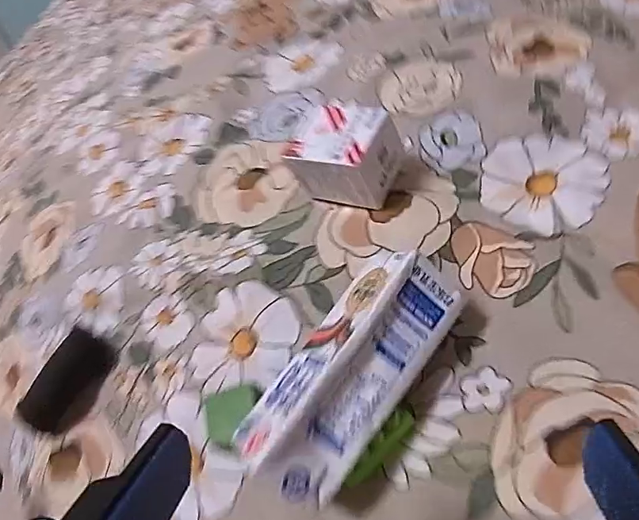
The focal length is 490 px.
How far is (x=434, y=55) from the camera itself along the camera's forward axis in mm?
363

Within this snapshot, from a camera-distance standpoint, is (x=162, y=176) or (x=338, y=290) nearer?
(x=338, y=290)

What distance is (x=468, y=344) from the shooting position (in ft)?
0.754

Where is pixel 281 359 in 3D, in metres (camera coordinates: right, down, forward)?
(-0.022, 0.055, 0.268)

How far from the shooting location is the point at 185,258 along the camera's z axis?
13.10 inches

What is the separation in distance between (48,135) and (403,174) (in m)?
0.531

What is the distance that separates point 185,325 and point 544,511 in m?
0.233

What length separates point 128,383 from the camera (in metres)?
0.298

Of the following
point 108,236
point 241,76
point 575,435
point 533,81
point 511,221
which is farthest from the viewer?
point 241,76

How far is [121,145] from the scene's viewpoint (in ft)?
1.507

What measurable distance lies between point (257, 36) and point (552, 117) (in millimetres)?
335

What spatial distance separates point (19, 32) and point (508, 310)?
2710 millimetres

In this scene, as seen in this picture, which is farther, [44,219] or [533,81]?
[44,219]

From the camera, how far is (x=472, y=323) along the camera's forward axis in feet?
0.773

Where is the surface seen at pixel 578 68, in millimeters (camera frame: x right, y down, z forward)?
(187, -147, 306)

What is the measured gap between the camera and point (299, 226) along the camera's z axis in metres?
0.312

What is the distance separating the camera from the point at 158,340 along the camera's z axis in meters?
0.306

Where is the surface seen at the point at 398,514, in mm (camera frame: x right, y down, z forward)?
(33, 115, 197)

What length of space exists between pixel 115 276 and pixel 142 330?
0.063 m

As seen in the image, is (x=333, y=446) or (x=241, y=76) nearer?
(x=333, y=446)

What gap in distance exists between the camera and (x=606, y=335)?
20.1 cm

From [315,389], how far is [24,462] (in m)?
0.265

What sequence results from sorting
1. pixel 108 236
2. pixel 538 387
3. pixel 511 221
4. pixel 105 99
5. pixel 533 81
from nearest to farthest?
pixel 538 387
pixel 511 221
pixel 533 81
pixel 108 236
pixel 105 99
